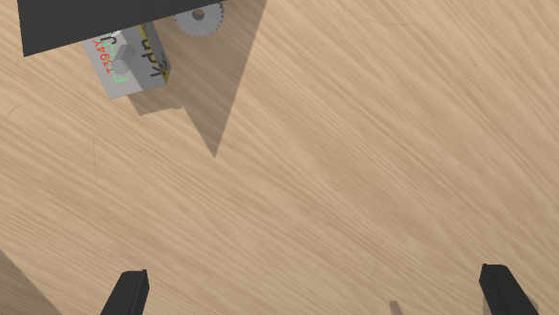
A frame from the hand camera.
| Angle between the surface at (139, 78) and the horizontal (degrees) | 0 deg |
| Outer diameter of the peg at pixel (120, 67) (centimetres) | 1.1cm |
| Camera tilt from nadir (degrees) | 36 deg |
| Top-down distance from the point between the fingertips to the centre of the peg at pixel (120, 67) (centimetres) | 11.8cm |
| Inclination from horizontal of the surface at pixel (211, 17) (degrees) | 0 deg |
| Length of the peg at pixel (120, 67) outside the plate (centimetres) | 2.4cm |
